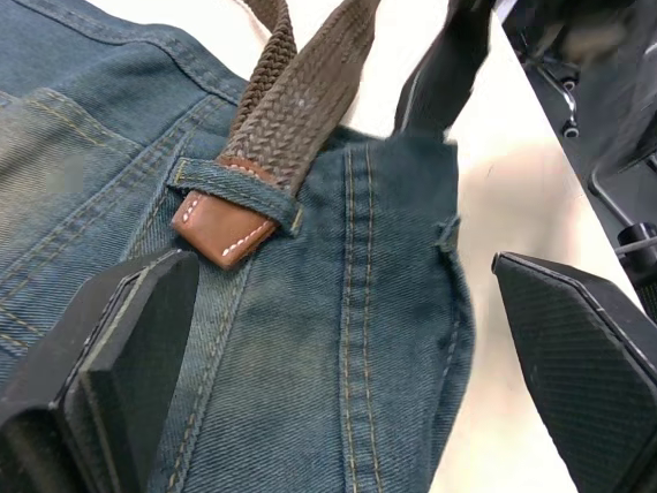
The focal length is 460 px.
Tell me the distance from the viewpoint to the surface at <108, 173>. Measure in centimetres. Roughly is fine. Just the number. 15
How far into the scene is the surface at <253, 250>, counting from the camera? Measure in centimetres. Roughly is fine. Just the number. 15
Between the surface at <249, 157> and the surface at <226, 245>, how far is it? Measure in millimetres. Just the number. 36
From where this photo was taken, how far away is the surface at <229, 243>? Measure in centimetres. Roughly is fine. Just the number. 15
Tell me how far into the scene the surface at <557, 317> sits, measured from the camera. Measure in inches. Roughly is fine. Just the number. 3
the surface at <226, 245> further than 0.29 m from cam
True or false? False.
